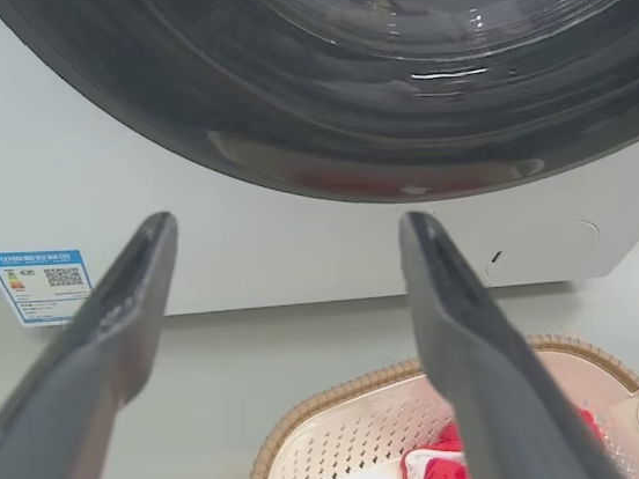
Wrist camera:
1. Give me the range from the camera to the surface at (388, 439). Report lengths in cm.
46.9
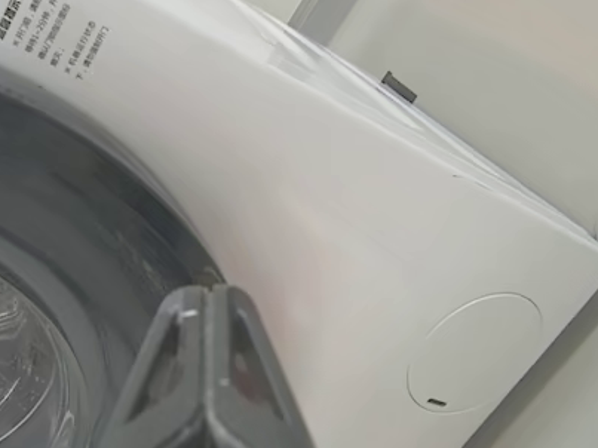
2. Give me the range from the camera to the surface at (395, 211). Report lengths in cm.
48.6
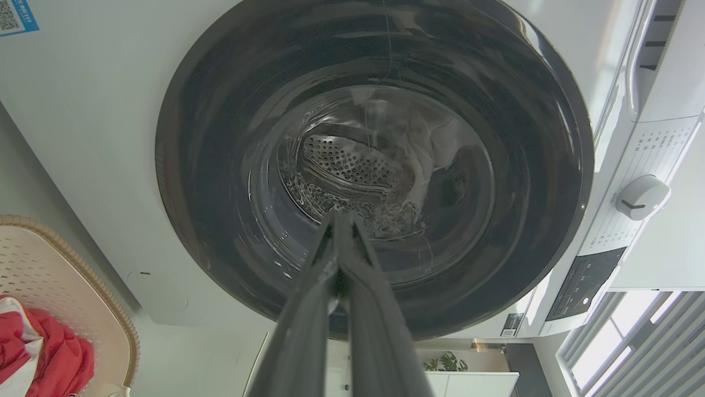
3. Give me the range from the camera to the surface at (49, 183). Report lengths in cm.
43.5
